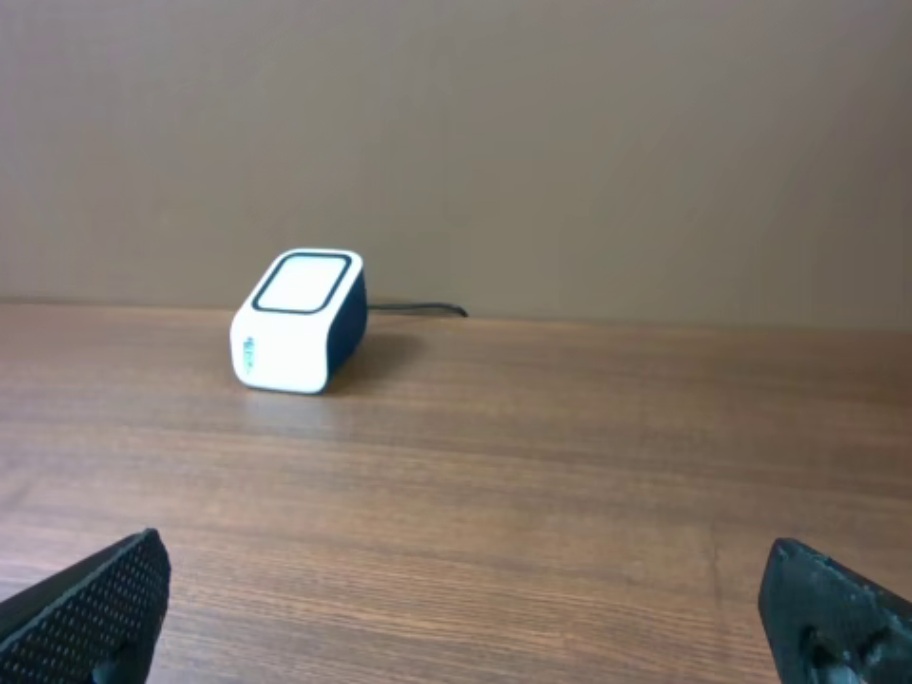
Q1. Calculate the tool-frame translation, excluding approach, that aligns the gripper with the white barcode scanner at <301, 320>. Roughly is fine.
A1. Left 14cm, then down 12cm.

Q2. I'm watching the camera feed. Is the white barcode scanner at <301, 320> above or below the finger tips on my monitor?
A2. Above.

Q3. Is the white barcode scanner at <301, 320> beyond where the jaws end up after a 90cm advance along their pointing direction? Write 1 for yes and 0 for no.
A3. 0

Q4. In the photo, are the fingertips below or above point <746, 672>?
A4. Above.

